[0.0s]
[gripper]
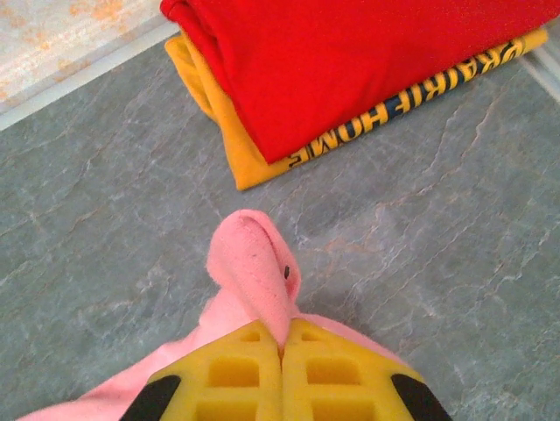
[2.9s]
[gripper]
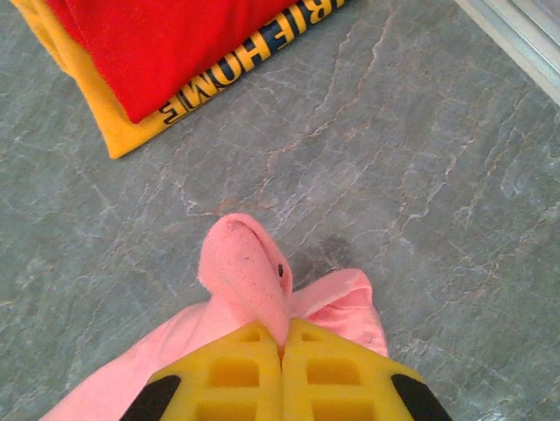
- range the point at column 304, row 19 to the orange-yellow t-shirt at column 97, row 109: 6.0 in
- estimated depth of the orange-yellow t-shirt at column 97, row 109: 9.1 in
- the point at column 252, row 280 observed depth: 3.5 in
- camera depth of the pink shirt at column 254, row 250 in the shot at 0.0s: 3.7 in
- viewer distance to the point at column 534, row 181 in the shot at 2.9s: 7.9 in
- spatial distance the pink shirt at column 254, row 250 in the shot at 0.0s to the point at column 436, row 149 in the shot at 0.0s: 8.7 in
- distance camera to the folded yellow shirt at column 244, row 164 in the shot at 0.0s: 10.7 in
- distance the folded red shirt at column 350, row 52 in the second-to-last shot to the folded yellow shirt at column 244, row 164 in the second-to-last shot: 4.5 in
